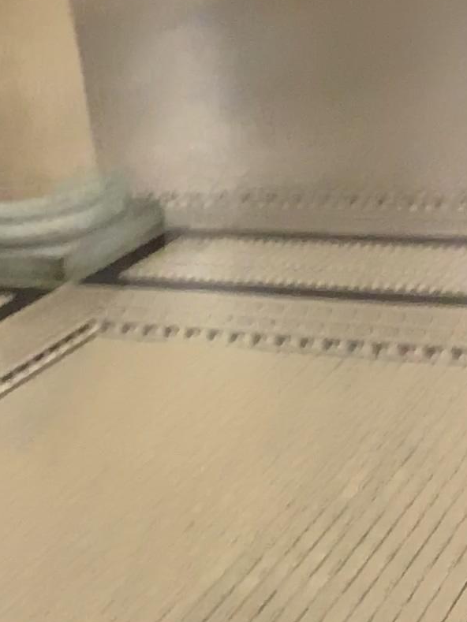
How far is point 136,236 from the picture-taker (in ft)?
15.7

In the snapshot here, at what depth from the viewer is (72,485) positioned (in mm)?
3092

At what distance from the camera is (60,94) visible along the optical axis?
4.86m

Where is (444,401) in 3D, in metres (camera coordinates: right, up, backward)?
(0.56, -0.24, -3.32)

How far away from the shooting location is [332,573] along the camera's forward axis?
101 inches

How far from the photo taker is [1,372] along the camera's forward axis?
3883 millimetres

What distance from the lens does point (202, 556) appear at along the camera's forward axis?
2676mm

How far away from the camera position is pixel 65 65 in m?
4.85

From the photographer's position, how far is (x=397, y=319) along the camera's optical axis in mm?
3778

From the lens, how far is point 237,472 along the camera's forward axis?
3.03 m
